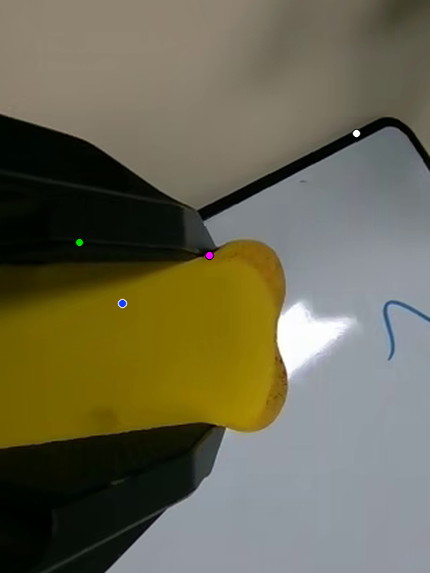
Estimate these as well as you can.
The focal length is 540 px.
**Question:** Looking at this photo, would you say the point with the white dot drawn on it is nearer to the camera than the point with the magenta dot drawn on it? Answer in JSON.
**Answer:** {"estimate": false}

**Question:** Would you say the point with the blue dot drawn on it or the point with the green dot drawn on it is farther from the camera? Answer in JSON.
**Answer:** {"estimate": "point with the blue dot drawn on it"}

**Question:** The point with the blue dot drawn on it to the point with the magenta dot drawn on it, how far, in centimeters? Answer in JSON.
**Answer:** {"estimate_cm": 1.7}

